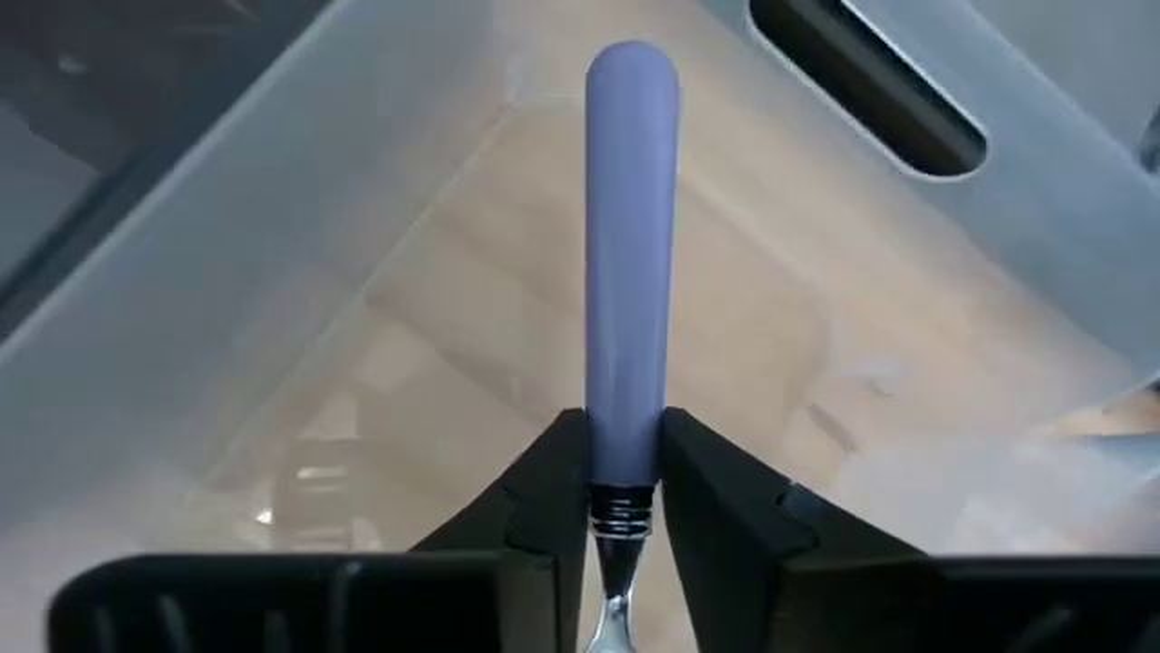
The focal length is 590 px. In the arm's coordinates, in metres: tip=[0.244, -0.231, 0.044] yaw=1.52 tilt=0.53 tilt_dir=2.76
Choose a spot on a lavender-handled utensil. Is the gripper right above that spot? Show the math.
Lavender-handled utensil: at (629, 256)
Where the gripper would land: (633, 430)
Gap right in the image ~ -0.004 m
Gap up in the image ~ 0.029 m
Image right, in the arm's axes = (cos(yaw), sin(yaw)) = (cos(1.52), sin(1.52)) = (0.051, 0.999)
Image up, in the arm's axes = (-sin(yaw), cos(yaw)) = (-0.999, 0.051)
Move = gap right * image right + gap up * image up = -0.004 * (0.051, 0.999) + 0.029 * (-0.999, 0.051) = (-0.029, -0.003) m
Goal = tip + move = (0.244, -0.231) + (-0.029, -0.003) = (0.215, -0.234) m
Distance to move = sqrt((-0.029)**2 + (-0.003)**2) = 0.029 m
Lined up (within 0.02 m)? 0.029 >= 0.02, so no
